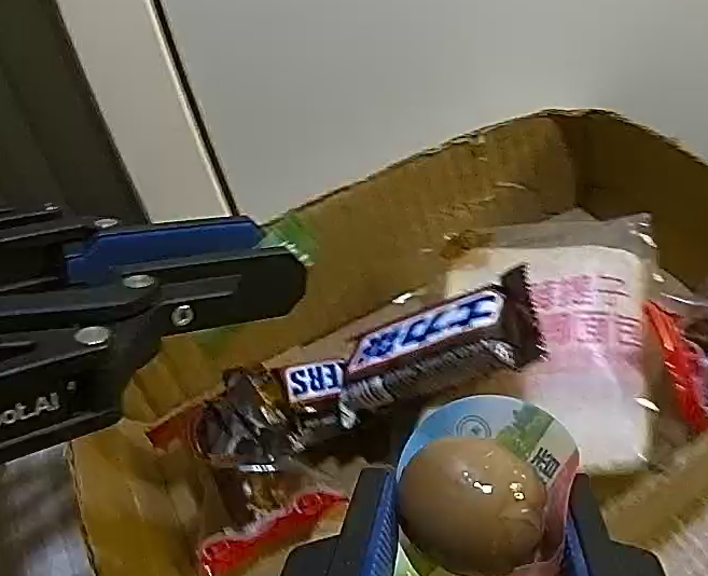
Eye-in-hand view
The z-distance from the camera to the spot at 128,326 is 13.7 centimetres.
The distance from the camera to the spot at 474,327 comes out to 21.0 centimetres.
From the viewpoint of this photo, the spot at 108,49 is 26.6 centimetres away.
The spot at 547,285 sits 22.6 centimetres from the camera.
Going straight from the spot at 108,49 to the spot at 672,534 covers 29.6 centimetres.
